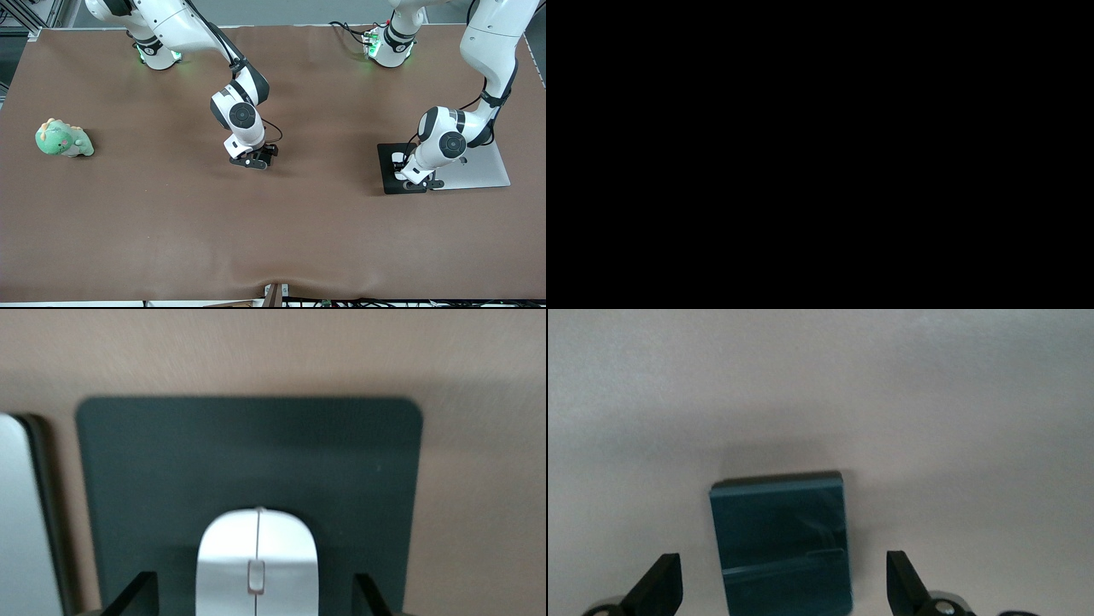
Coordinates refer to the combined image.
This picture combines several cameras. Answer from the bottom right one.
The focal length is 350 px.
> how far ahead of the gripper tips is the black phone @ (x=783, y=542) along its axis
Approximately 0.017 m
